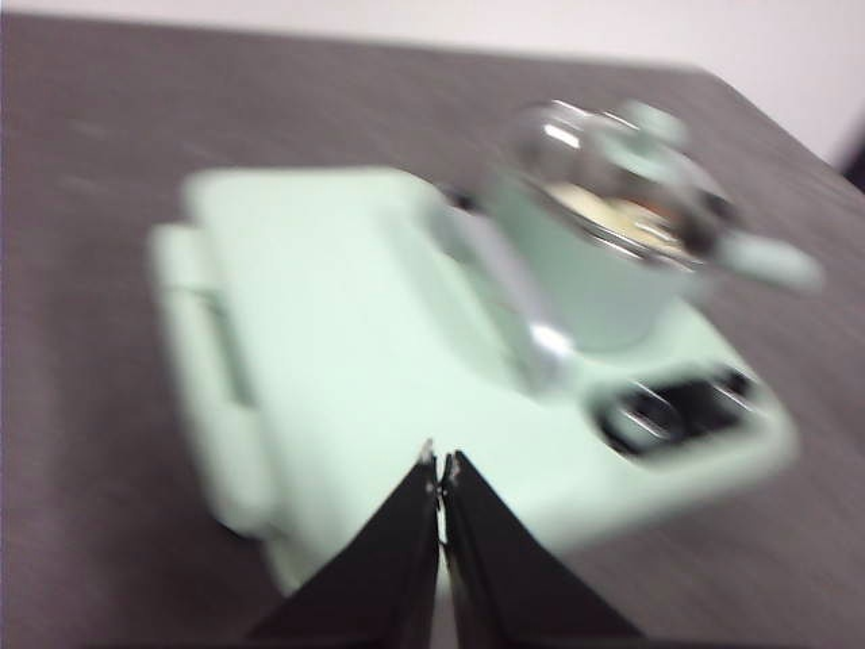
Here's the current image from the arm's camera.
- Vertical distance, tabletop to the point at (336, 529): 8.6 cm
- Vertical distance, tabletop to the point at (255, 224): 8.6 cm
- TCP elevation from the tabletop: 22.3 cm
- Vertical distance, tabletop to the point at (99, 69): 0.0 cm
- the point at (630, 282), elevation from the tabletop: 12.3 cm
